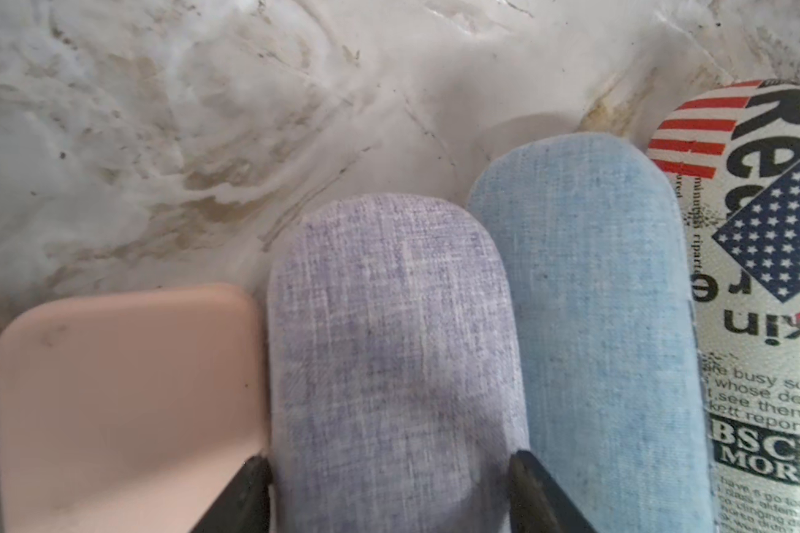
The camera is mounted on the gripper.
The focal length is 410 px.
Laterally, the pink case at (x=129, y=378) lies away from the gripper tips by 7 cm left.
The forward offset of the pink case from the gripper's fingertips along the approach axis is 2 cm.
